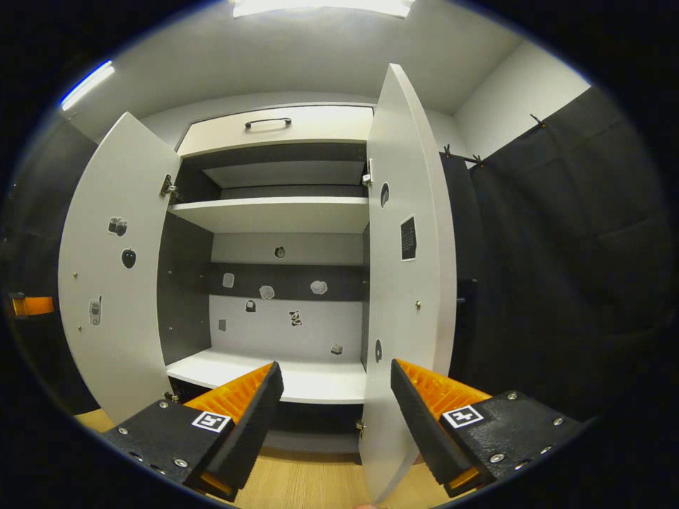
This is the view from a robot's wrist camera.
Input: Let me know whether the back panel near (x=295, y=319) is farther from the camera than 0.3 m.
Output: yes
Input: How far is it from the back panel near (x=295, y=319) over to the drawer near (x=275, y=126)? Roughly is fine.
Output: 0.59 m
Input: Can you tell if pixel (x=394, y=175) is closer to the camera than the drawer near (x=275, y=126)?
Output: yes
